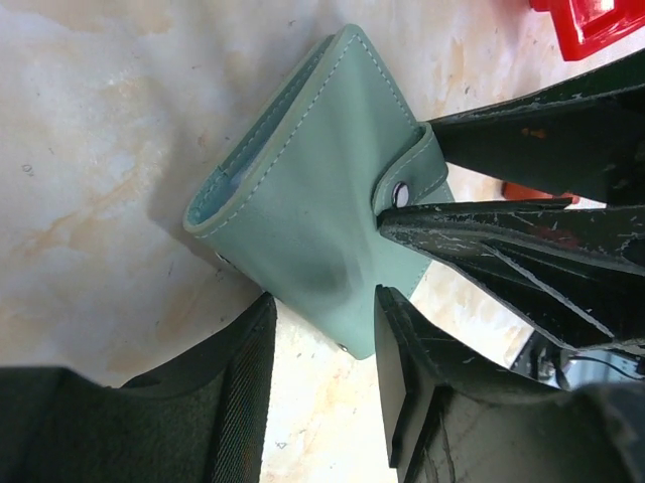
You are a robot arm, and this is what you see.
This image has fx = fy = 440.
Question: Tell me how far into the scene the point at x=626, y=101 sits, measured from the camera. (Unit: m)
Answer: The camera is 0.117 meters from the point at x=626, y=101.

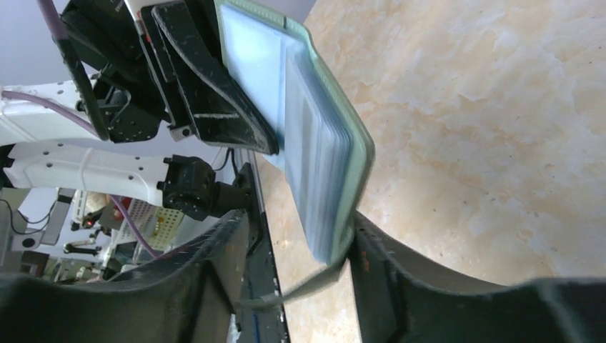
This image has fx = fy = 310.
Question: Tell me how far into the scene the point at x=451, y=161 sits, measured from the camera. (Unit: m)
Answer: The camera is 0.251 meters from the point at x=451, y=161.

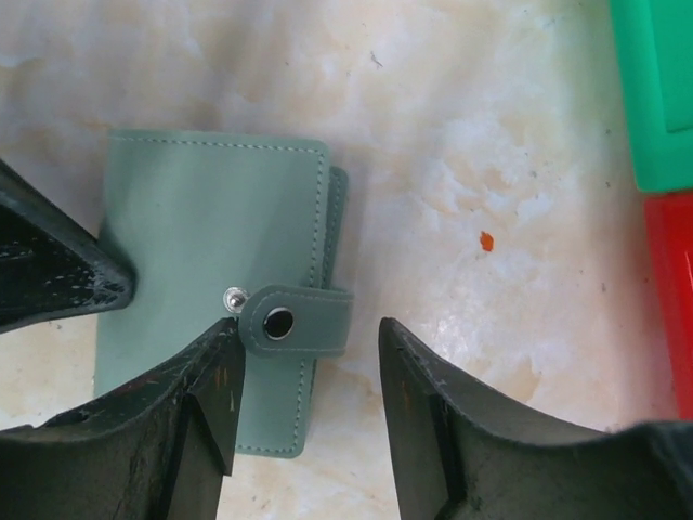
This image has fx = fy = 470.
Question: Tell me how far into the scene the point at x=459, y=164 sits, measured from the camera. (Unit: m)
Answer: The camera is 0.165 meters from the point at x=459, y=164.

